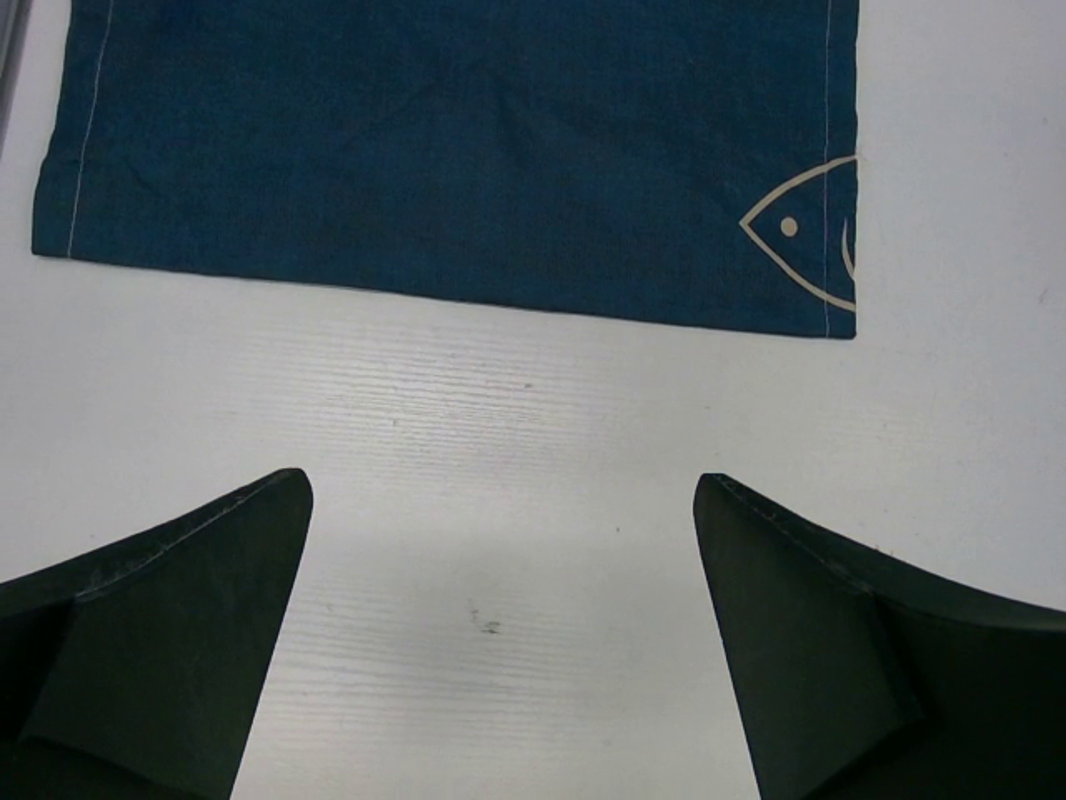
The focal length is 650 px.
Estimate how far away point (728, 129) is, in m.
0.386
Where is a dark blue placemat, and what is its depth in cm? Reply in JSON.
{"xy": [630, 159], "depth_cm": 37.6}
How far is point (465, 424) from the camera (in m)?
0.351
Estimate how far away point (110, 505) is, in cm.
32.8
